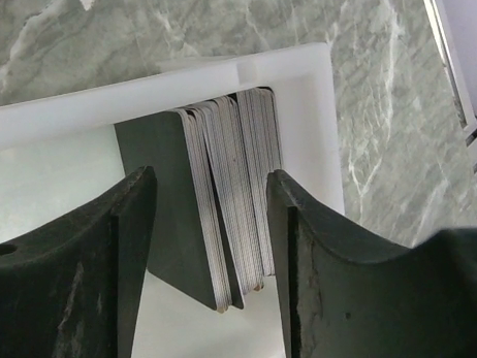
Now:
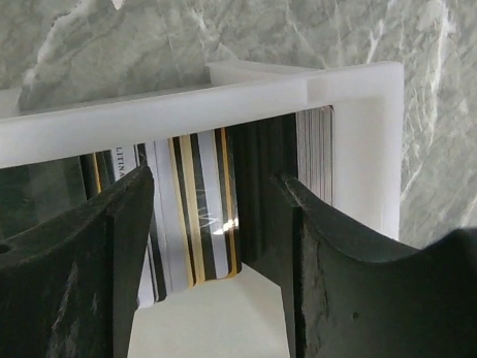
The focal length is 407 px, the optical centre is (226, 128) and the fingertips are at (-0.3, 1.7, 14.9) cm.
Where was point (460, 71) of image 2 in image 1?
[412, 71]
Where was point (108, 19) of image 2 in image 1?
[78, 19]
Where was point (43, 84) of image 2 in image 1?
[16, 79]
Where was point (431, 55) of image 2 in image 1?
[383, 55]
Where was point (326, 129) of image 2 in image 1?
[269, 110]
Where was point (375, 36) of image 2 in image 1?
[330, 37]
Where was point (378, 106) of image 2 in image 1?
[309, 86]
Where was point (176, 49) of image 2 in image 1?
[143, 47]
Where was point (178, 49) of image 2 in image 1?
[145, 47]
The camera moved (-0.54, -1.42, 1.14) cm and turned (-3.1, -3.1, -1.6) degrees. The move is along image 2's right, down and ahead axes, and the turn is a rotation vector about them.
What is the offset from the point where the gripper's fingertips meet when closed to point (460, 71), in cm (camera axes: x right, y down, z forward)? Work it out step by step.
Same point in image 1: (412, 71)
Lens distortion: small
With the camera's turn undone = (412, 71) rotated by (3.1, 3.1, 1.6) degrees = (443, 52)
Parallax in y = 52 - 71 = -19 px
Pixels from centre = 52 - 128 = -76 px
Depth = (focal length * move down - pixels from centre * move ahead) / parallax = (407 * (-1.42) - (-76) * 1.14) / (-19) = (-577.94 - (-86.64)) / (-19) = -491.3 / (-19) = 25.9 cm
Right of the camera: about 15.1 cm
Down from the camera: about -3.6 cm
From the fingertips = (right, down, depth) - fingertips = (15.1, -3.6, 25.9) - (-0.3, 1.7, 14.9) = (15.4, -5.3, 11.0) cm
Between the fingers? no
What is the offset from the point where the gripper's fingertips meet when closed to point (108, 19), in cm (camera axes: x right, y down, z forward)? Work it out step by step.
Same point in image 1: (78, 19)
Lens distortion: small
With the camera's turn undone = (78, 19) rotated by (3.1, 3.1, 1.6) degrees = (104, -7)
Parallax in y = -7 - 19 = -26 px
Pixels from centre = -7 - 128 = -135 px
Depth = (focal length * move down - pixels from centre * move ahead) / parallax = (407 * (-1.42) - (-135) * 1.14) / (-26) = (-577.94 - (-153.9)) / (-26) = -424.04 / (-26) = 16.3 cm
Right of the camera = (x - centre x) * depth / focal length = (108 - 226) * 16.3 / 407 = -4.7 cm
Down from the camera = (y - centre y) * depth / focal length = (19 - 128) * 16.3 / 407 = -4.4 cm
From the fingertips = (right, down, depth) - fingertips = (-4.7, -4.4, 16.3) - (-0.3, 1.7, 14.9) = (-4.4, -6.1, 1.4) cm
Between the fingers? no
